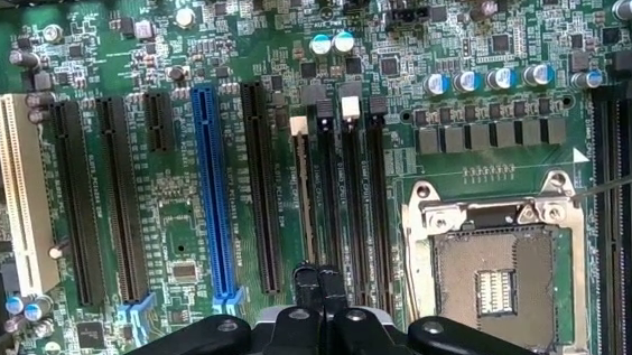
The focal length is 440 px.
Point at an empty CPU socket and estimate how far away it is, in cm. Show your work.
Position in the image: (493, 282)
Edges: (409, 269), (582, 258)
Size in pixels = sqrt((582 - 409)**2 + (269 - 258)**2) = 173 px
Real size ~ 7.3 cm
Depth = focal length * real size / size in pixels = 440 * 7.3 / 173 = 18.6 cm
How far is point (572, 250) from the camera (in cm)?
18.5
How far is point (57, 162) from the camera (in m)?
0.187
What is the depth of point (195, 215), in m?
0.194
